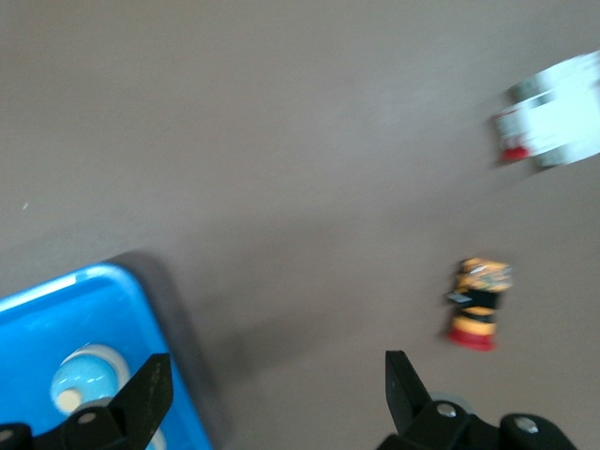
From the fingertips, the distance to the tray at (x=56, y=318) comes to 30 cm.
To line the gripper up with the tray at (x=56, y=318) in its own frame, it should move 23 cm to the left and 5 cm down.
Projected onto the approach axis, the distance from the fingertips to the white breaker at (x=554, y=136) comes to 13 cm.
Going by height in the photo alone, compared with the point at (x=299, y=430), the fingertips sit higher.
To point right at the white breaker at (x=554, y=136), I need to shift 21 cm to the right and 12 cm up.
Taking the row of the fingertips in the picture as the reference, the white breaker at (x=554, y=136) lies above it.
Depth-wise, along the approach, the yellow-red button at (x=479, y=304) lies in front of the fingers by 14 cm.
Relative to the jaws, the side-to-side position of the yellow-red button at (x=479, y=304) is 17 cm to the right.
